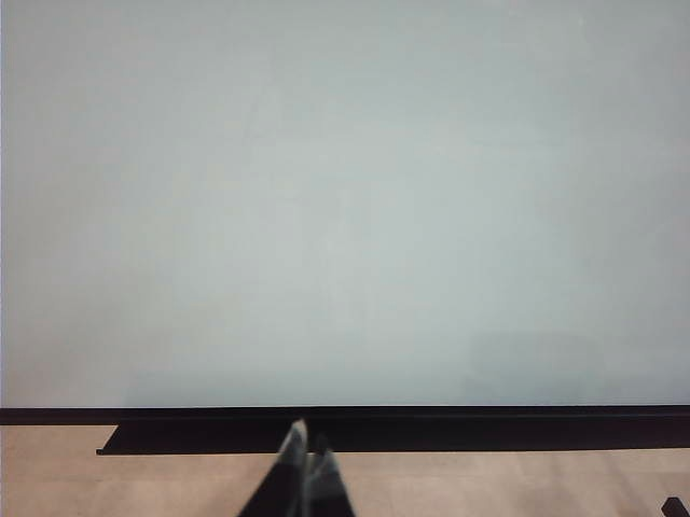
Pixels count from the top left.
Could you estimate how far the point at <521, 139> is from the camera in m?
Looks like 0.472 m.
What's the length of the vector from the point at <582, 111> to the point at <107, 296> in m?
I get 0.511 m.
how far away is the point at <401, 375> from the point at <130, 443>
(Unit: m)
It comes to 0.301 m.
